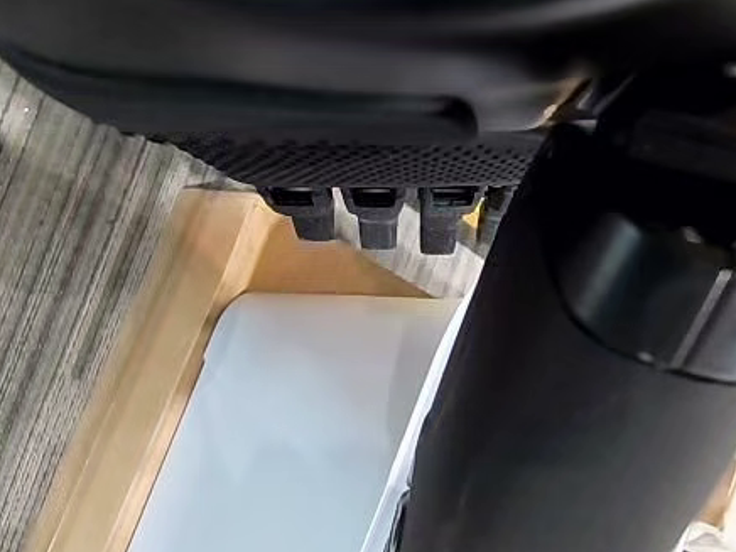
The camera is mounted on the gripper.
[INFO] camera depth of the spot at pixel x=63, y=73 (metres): 0.059
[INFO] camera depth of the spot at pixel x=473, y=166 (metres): 0.090
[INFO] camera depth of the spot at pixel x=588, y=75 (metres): 0.055
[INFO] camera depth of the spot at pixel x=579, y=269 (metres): 0.069
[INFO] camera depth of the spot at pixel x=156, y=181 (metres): 0.571
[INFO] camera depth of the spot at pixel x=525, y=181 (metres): 0.078
